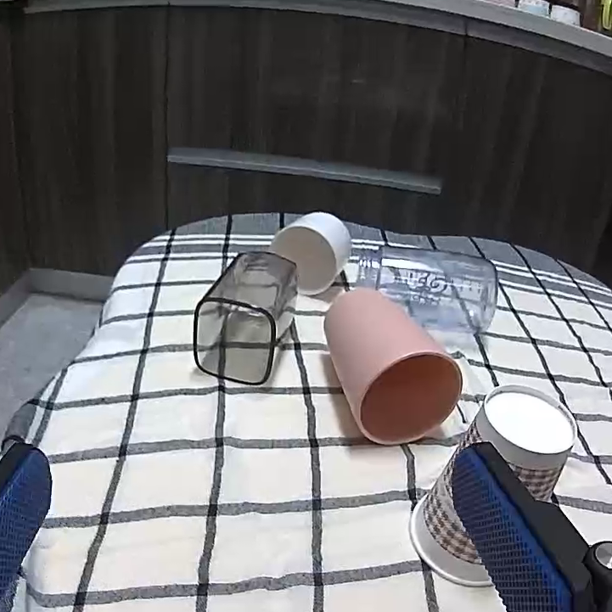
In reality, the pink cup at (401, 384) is 6.6 cm wide.
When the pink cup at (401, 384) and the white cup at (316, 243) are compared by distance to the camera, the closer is the pink cup.
